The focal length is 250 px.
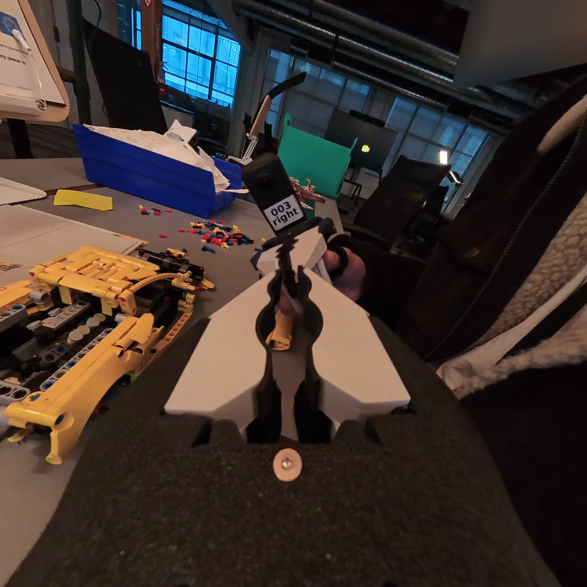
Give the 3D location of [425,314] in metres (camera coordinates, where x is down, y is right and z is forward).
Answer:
(0.027, 0.166, 0.311)

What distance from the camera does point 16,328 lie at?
179mm

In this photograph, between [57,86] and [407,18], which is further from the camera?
[407,18]

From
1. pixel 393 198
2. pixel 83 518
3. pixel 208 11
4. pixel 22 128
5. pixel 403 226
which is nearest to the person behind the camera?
pixel 83 518

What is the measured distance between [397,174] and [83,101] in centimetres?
132.4

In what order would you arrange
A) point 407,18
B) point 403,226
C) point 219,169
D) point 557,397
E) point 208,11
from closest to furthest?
point 557,397, point 219,169, point 403,226, point 407,18, point 208,11

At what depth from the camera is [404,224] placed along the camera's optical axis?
1151mm

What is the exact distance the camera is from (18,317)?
0.17 metres

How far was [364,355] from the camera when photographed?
3.13 inches

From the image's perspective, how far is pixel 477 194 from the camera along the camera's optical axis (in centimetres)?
30.6

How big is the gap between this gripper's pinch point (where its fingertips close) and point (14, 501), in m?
0.19

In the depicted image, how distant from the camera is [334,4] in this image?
3871mm

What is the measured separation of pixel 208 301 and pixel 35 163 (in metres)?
0.56

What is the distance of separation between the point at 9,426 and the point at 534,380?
334 mm

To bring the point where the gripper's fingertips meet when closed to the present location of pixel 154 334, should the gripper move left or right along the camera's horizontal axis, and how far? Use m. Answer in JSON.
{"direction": "left", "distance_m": 0.111}

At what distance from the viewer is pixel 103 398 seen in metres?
0.18

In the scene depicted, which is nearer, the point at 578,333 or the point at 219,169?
the point at 578,333

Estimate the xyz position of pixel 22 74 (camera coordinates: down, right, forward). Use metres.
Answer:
(-0.299, -0.370, 0.336)

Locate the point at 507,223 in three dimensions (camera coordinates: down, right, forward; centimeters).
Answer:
(-7.2, 22.2, 25.5)

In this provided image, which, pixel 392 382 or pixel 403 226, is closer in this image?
pixel 392 382

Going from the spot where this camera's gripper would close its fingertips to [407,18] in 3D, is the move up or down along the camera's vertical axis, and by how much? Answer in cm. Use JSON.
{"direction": "up", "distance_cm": 411.2}

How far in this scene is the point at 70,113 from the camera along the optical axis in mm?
3647

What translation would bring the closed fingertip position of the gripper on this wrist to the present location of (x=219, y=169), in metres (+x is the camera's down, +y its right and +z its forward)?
(-0.326, -0.202, 0.522)

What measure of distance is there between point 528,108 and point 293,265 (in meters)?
6.53

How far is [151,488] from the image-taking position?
0.152 feet

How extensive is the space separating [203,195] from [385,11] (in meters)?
5.39

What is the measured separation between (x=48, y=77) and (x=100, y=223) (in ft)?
0.71
